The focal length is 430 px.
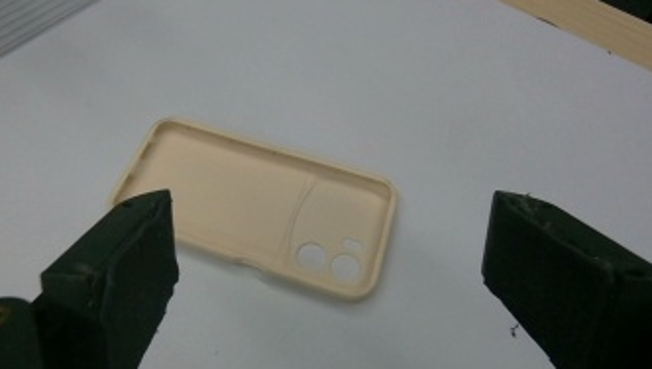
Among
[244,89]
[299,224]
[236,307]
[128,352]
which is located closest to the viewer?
[128,352]

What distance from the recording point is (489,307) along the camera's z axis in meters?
0.247

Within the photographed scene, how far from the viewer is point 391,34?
1.145ft

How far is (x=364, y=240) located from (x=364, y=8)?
0.685ft

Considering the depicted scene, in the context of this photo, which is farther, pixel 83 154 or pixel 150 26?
pixel 150 26

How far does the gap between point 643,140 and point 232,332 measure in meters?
0.305

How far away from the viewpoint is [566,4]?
416mm

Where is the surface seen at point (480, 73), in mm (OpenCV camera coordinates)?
(116, -84, 334)

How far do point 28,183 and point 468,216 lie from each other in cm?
28.2

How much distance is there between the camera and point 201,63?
321mm

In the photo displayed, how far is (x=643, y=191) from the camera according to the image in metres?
0.292

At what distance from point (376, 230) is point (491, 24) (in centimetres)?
21.4

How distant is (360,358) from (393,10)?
0.907ft

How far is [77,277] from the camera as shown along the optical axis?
0.197ft

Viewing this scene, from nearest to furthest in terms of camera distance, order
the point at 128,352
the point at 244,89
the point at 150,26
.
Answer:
the point at 128,352 → the point at 244,89 → the point at 150,26

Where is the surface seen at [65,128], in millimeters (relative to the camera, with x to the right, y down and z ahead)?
(-181, -39, 283)

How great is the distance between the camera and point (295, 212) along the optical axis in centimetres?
26.6

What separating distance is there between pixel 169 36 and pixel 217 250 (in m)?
0.188

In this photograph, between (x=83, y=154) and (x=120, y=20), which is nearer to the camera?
(x=83, y=154)

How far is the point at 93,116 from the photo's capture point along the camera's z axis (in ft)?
0.950

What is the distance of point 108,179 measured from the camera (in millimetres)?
267

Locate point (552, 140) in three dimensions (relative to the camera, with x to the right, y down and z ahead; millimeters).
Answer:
(156, -31, 307)
